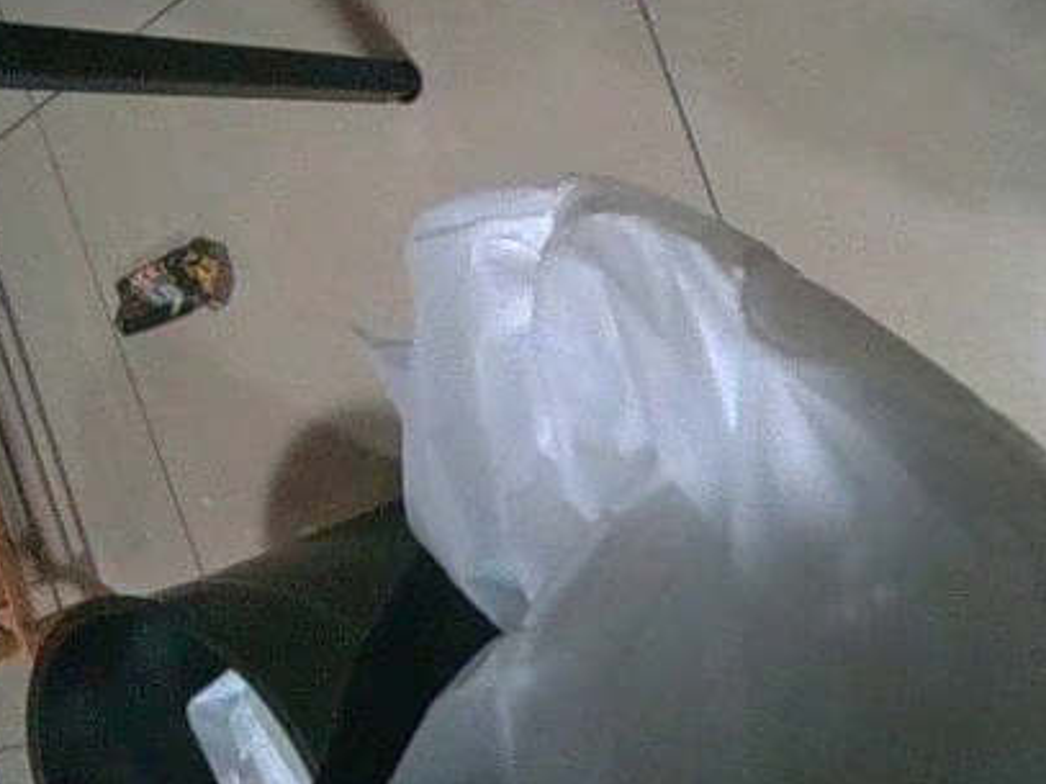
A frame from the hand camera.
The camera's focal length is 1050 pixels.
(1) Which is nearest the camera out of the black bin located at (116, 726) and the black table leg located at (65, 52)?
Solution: The black table leg.
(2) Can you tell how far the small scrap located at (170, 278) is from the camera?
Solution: 83.2 centimeters.
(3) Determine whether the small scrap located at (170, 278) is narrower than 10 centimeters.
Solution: Yes.
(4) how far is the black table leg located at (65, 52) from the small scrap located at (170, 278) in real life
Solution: 41.1 centimeters.
